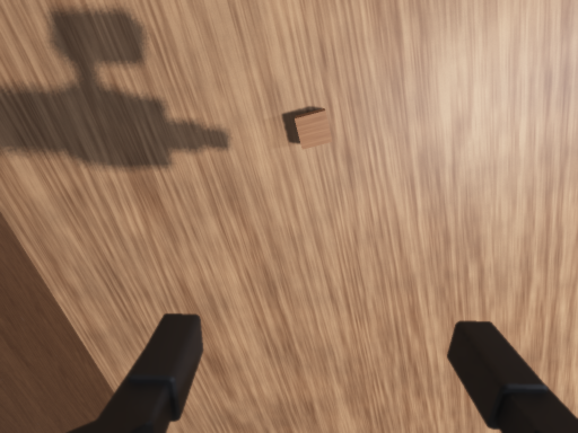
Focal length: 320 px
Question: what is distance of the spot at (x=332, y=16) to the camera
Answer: 9.3 inches

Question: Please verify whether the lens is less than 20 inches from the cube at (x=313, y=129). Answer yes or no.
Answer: yes

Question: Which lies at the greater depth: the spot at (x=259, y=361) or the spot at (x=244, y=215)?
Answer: the spot at (x=259, y=361)

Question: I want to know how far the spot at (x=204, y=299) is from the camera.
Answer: 13.5 inches

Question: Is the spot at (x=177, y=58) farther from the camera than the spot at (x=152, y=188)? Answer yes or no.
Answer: no

